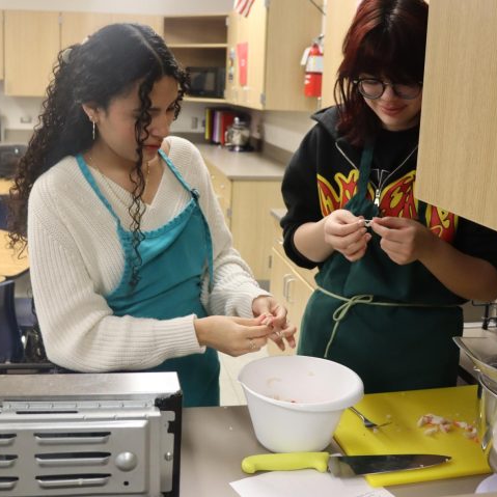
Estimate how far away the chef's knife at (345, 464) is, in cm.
112.8
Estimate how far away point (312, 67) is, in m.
4.14
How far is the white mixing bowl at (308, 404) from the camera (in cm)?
118.9
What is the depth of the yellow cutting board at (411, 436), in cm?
126.8
